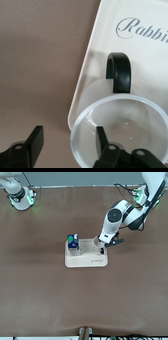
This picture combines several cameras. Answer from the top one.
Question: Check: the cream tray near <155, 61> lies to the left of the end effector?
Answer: Nope.

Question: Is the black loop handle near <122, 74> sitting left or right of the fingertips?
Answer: Right.

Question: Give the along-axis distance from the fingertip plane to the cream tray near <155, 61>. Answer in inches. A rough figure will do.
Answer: About 2 in.

